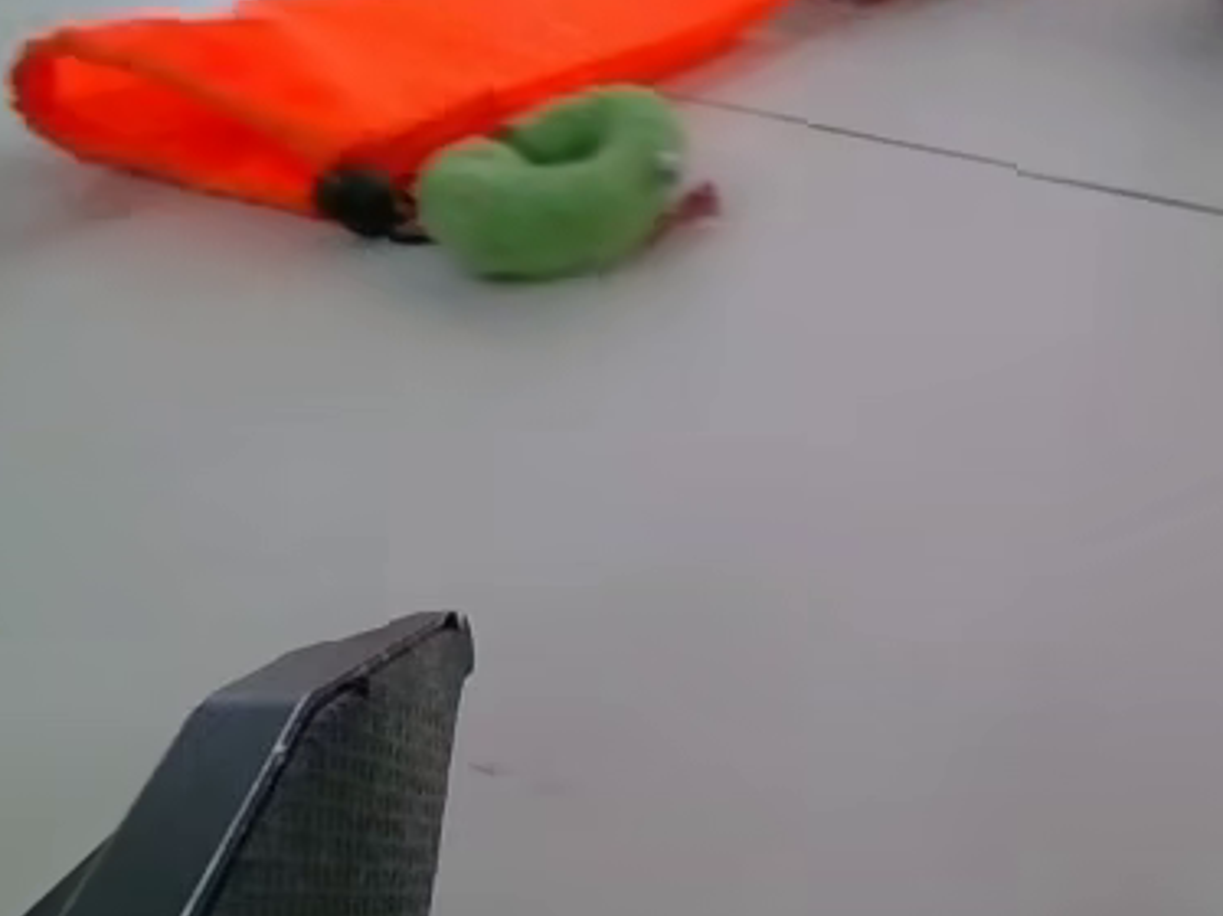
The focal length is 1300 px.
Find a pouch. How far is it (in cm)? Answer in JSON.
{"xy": [384, 50], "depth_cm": 34.0}
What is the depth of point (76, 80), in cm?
33.4
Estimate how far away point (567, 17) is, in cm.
37.7
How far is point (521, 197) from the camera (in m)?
0.281
